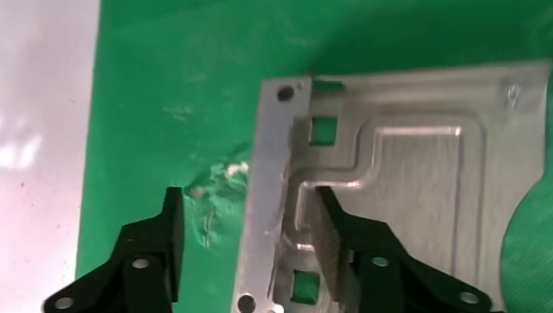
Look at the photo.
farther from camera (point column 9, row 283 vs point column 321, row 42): point column 9, row 283
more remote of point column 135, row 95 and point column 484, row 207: point column 135, row 95
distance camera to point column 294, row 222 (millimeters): 202
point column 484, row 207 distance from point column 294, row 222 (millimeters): 73
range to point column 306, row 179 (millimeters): 209
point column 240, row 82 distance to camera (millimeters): 246
